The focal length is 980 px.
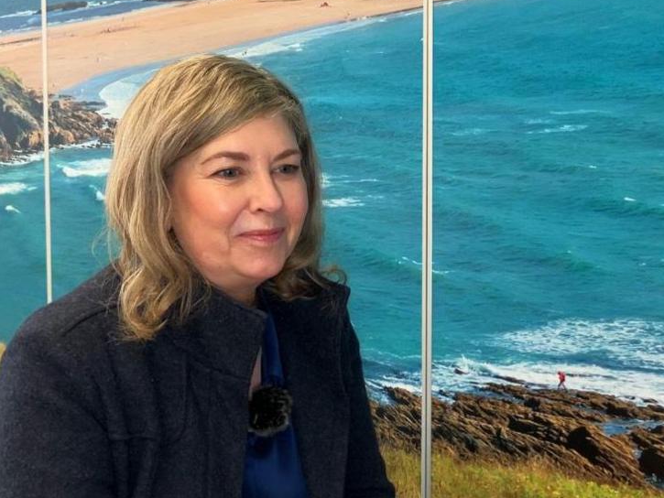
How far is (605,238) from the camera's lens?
203cm

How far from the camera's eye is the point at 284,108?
1.32 meters

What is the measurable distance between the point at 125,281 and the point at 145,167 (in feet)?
0.50

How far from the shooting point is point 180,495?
123 cm

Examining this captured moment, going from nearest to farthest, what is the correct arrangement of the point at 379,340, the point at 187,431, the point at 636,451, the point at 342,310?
the point at 187,431
the point at 342,310
the point at 636,451
the point at 379,340

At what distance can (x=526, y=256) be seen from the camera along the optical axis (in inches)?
83.7

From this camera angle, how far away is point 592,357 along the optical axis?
2.05 meters

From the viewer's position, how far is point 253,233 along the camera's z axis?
4.22 ft

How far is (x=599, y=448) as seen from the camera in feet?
6.72

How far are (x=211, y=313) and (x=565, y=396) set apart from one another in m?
1.04

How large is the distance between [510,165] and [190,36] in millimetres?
1104

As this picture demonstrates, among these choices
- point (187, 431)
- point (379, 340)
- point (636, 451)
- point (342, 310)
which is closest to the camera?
point (187, 431)

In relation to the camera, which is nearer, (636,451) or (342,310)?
(342,310)

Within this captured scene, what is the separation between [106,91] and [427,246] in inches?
49.0

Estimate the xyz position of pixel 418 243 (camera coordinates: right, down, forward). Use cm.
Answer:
(20, -1, 230)

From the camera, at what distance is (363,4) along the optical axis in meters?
2.41

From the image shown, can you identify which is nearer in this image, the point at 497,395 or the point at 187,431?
the point at 187,431

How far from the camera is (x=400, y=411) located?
235 cm

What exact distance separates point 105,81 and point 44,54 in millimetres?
347

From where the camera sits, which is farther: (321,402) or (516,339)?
(516,339)

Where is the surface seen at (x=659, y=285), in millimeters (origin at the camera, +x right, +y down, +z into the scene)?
(652, 72, 1971)

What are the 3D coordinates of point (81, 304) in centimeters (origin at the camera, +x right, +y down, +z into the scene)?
(-32, 7, 123)

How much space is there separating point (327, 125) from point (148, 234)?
1.22 m
